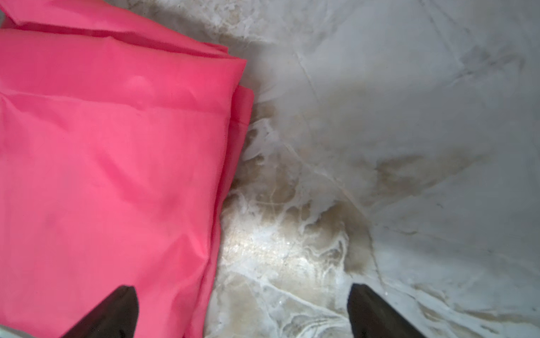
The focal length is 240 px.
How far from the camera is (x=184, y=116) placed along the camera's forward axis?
0.128 m

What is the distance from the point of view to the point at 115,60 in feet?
0.393

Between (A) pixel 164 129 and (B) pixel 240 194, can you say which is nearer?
(A) pixel 164 129

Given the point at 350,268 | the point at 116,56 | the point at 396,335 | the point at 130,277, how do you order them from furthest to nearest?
1. the point at 350,268
2. the point at 130,277
3. the point at 116,56
4. the point at 396,335

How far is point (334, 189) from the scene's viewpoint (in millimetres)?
157

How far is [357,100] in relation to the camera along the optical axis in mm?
151

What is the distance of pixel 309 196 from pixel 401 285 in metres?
0.074

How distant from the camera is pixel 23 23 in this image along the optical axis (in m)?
0.133

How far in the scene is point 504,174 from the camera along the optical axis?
14.6cm

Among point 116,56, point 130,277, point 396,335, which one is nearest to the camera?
point 396,335

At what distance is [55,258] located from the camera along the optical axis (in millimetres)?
140

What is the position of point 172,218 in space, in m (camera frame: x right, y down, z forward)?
(-0.059, 0.027, 0.138)

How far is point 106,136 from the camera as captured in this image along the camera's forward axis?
0.126 m

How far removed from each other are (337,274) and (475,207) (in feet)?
0.279

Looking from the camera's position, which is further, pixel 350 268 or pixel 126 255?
pixel 350 268

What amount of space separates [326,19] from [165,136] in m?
0.117

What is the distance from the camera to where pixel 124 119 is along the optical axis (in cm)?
12.5

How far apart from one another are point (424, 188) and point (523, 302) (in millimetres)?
76

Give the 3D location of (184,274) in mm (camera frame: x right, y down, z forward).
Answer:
(-53, 60, 143)

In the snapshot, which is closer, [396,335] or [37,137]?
[396,335]

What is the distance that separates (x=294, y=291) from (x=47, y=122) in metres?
0.185

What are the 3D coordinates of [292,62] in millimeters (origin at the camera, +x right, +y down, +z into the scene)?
(13, -64, 153)

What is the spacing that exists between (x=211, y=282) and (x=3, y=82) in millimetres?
176
